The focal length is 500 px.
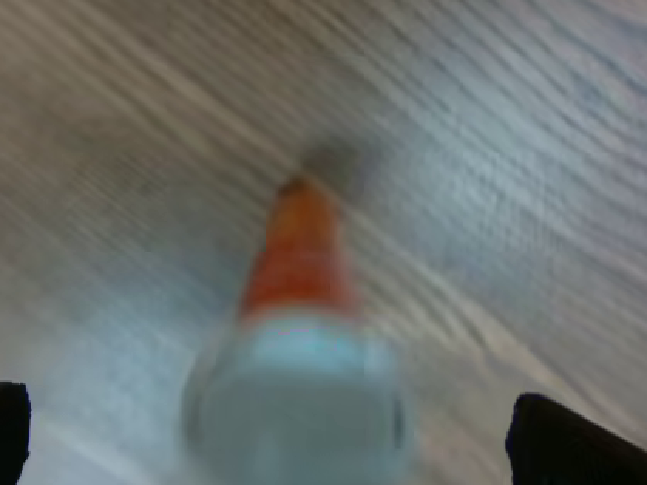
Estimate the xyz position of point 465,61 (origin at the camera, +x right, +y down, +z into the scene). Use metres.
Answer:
(0.051, -0.067, 0.189)

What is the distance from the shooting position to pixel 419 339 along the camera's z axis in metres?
0.217

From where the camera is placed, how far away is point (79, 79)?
186 millimetres

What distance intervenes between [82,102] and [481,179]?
15.9 cm

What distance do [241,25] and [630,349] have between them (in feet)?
0.668

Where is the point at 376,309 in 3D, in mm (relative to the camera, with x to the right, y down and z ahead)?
(21, 28, 213)

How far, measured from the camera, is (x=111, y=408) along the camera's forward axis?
223 mm

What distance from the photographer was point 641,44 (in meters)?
0.190

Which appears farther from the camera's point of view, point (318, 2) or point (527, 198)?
point (527, 198)

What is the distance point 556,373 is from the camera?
0.731 ft

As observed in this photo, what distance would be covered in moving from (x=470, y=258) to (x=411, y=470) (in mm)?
102

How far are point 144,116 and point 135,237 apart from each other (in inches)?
1.96

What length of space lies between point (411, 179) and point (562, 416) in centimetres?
12.6

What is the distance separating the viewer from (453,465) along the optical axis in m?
0.234

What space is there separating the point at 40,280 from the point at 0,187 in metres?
0.043

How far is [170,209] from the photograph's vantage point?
0.200 m

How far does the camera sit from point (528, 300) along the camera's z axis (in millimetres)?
214

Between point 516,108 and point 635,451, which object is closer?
point 635,451

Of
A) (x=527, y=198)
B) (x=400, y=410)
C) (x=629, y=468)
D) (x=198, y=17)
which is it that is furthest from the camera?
(x=400, y=410)

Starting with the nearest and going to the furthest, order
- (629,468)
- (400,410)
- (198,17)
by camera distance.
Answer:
(629,468), (198,17), (400,410)

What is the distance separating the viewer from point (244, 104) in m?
0.190

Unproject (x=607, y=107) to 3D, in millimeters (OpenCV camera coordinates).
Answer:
(104, -50, 195)

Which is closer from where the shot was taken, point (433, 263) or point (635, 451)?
point (635, 451)
